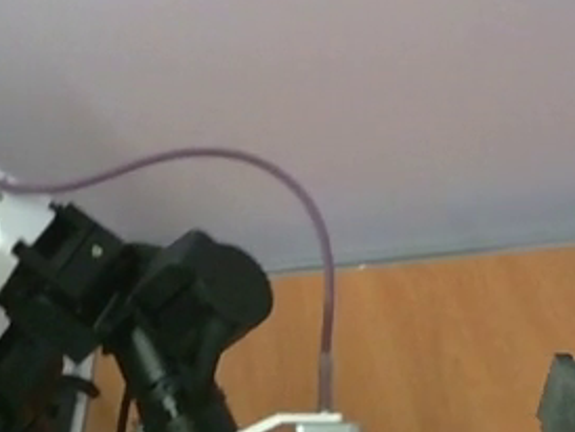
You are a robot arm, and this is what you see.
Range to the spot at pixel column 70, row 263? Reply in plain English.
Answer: I'd say 532 mm.
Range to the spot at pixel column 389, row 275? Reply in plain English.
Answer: I'd say 898 mm.
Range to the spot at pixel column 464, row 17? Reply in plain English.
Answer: I'd say 847 mm.
